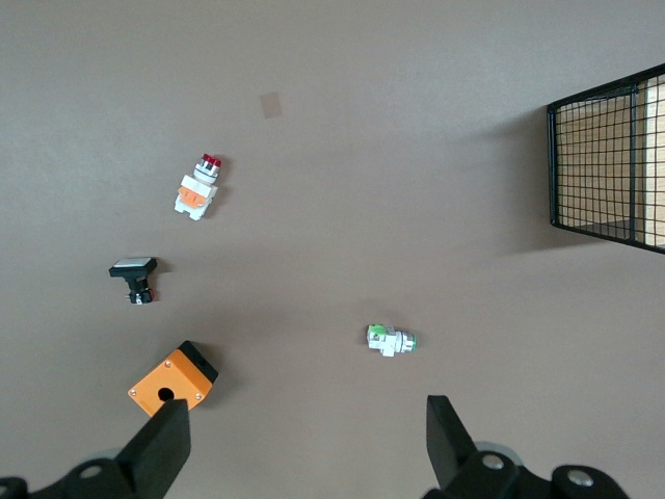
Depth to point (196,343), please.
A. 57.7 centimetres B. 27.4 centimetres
A
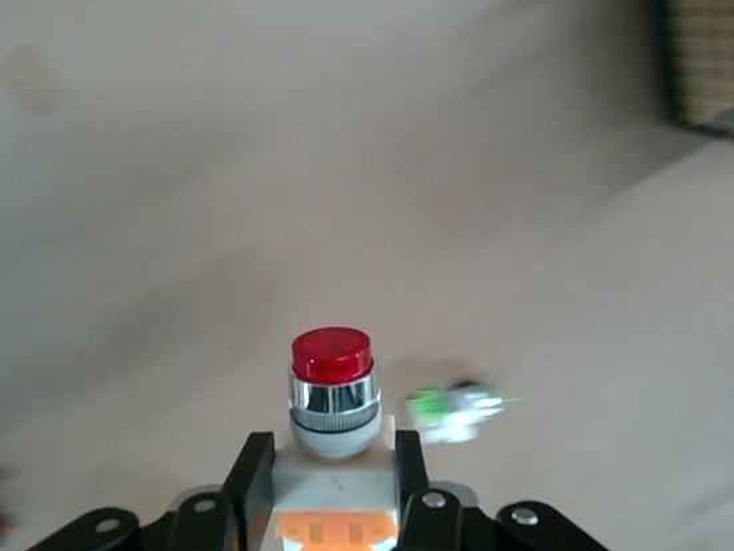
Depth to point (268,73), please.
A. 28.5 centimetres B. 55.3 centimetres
A
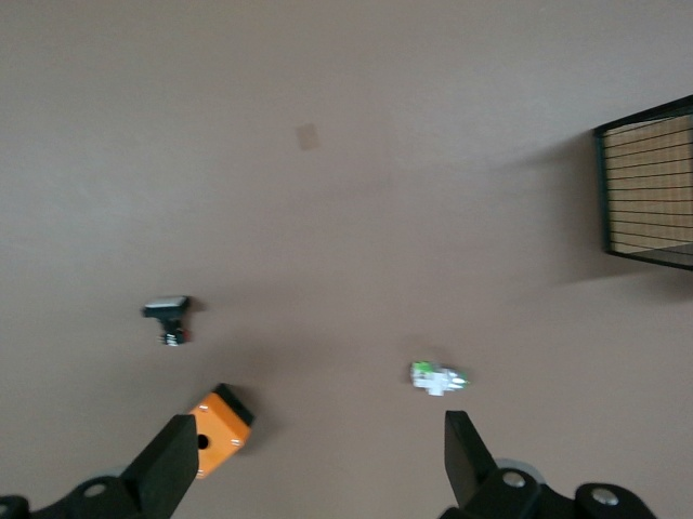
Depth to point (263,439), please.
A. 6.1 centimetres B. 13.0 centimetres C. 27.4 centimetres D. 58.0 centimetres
D
